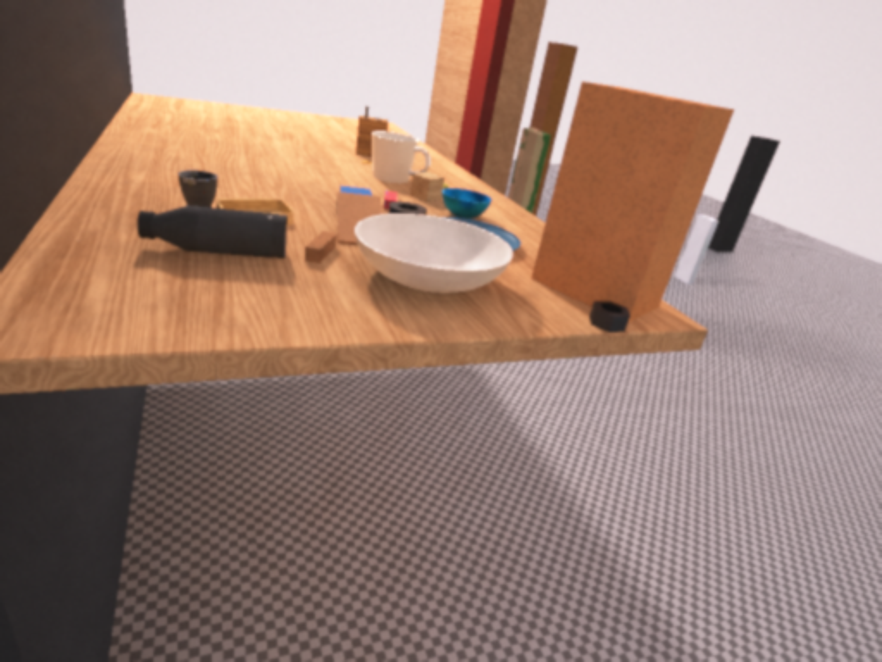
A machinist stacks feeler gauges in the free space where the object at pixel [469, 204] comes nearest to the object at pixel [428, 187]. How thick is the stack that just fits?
3.8cm
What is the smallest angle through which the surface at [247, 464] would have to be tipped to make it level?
0°
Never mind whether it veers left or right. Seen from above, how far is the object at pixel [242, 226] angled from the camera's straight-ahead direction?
74°
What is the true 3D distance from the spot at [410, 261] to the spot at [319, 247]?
11.5cm
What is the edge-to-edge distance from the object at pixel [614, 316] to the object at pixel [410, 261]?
10.5cm
